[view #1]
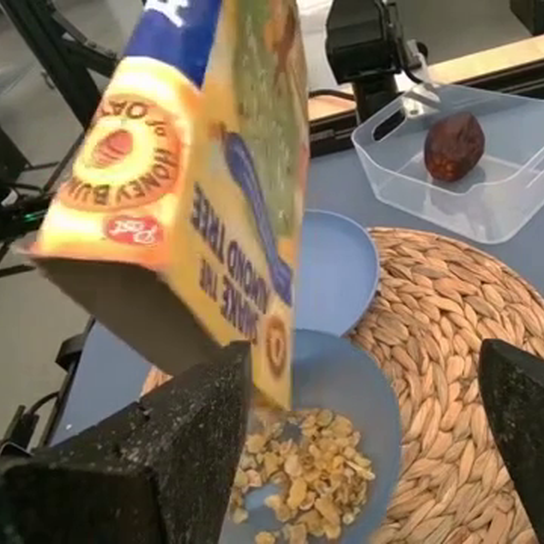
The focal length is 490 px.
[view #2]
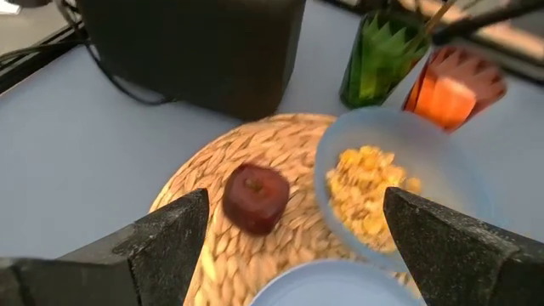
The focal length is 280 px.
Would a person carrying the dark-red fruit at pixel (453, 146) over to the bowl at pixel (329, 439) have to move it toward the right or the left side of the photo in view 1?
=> Left
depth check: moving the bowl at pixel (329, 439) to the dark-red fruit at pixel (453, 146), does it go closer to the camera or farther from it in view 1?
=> Farther
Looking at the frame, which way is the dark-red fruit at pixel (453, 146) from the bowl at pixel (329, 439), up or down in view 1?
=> Up
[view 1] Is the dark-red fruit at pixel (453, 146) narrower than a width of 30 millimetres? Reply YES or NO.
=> NO
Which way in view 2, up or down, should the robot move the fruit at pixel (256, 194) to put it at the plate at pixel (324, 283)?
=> Down
